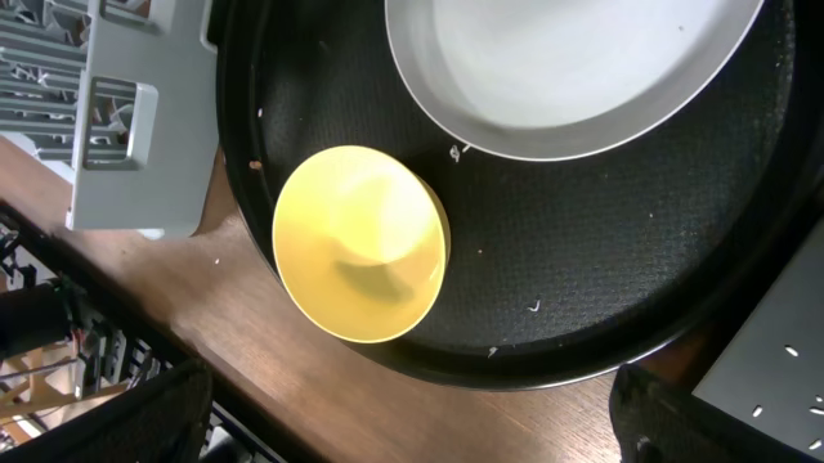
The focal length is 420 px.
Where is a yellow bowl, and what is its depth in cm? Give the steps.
Position in the image: (362, 225)
Edges: (318, 325), (399, 163)
Apparent size = √((399 - 318)² + (325 - 163)²) = 181 px
Real size ≈ 11.9 cm
Distance from the camera = focal length × real size / apparent size = 420 × 11.9 / 181 = 27.6 cm
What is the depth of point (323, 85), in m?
0.301
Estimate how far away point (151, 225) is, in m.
0.334
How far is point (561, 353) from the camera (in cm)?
25.6
